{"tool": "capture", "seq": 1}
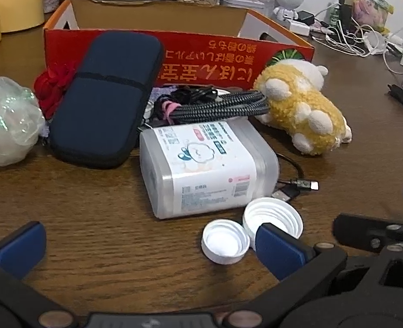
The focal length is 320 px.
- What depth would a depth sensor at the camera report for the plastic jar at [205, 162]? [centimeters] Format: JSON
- {"answer_cm": 19.8}
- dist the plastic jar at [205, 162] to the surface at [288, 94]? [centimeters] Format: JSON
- {"answer_cm": 13.3}
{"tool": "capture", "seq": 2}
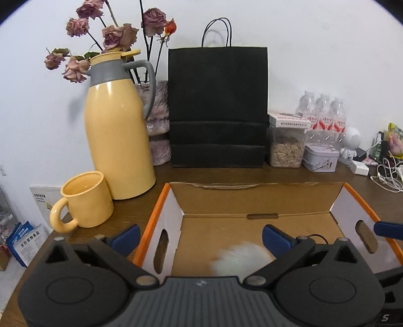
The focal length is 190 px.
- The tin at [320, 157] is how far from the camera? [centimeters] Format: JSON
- {"answer_cm": 44.5}
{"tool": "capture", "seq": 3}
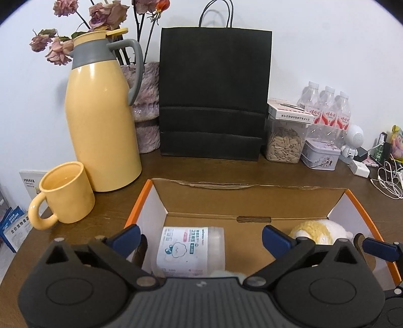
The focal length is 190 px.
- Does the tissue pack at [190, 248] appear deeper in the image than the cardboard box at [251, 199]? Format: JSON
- {"answer": false}
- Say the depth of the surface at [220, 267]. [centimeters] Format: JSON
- {"answer_cm": 17.8}
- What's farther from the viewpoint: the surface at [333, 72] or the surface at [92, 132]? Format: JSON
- {"answer": "surface at [333, 72]"}
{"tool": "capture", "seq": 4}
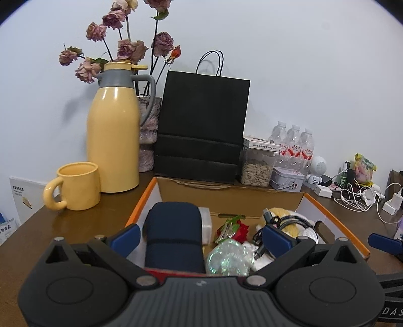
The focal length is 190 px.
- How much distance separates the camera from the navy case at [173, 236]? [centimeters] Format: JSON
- {"answer_cm": 21.7}
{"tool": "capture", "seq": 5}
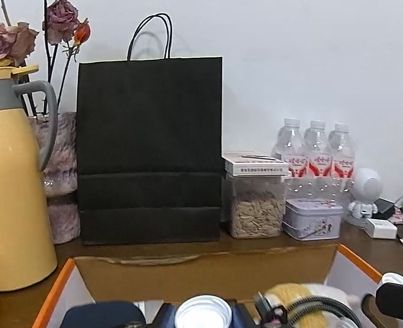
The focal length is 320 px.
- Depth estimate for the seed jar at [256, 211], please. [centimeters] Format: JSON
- {"answer_cm": 55.6}
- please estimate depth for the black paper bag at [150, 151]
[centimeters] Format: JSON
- {"answer_cm": 53.2}
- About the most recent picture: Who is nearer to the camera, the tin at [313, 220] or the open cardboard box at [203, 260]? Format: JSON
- {"answer": "open cardboard box"}
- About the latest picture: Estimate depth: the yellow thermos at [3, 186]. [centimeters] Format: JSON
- {"answer_cm": 35.4}
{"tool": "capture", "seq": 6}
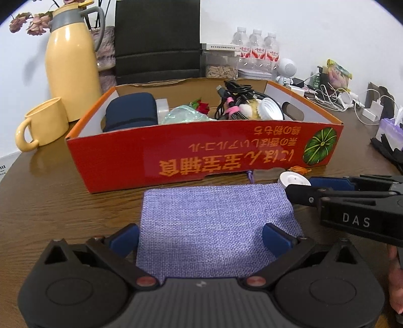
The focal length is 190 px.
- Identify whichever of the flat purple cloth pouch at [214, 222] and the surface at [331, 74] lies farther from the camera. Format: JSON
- {"answer": "surface at [331, 74]"}
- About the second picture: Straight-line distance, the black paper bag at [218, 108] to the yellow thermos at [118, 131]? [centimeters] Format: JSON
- {"answer_cm": 24.5}
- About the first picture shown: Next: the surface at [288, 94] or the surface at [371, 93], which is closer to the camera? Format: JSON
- {"answer": "surface at [288, 94]"}
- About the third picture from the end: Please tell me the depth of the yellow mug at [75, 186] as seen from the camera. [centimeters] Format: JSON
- {"answer_cm": 29.8}
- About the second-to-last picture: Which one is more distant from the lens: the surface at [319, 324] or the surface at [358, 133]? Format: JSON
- {"answer": "surface at [358, 133]"}
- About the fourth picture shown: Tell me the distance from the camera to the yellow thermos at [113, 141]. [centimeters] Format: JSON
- {"answer_cm": 37.4}
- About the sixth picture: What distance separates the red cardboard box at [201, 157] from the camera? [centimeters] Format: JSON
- {"answer_cm": 18.0}
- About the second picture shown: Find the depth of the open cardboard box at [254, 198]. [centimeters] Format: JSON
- {"answer_cm": 30.3}
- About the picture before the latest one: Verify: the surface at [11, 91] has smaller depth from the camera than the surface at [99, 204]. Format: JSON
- {"answer": true}
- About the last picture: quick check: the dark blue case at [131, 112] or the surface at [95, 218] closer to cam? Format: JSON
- {"answer": "surface at [95, 218]"}
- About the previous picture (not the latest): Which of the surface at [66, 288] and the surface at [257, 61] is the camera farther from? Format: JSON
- {"answer": "surface at [257, 61]"}
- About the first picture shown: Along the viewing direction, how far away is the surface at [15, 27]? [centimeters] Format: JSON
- {"answer_cm": 48.8}
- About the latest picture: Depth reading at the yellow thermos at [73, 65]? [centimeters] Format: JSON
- {"answer_cm": 28.1}
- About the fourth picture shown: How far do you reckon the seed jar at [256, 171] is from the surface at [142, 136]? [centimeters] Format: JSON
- {"answer_cm": 36.4}
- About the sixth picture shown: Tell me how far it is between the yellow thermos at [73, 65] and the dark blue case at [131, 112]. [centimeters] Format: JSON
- {"answer_cm": 26.9}
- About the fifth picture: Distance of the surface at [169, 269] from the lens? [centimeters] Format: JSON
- {"answer_cm": 33.4}
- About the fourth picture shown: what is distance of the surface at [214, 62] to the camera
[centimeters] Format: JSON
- {"answer_cm": 55.6}
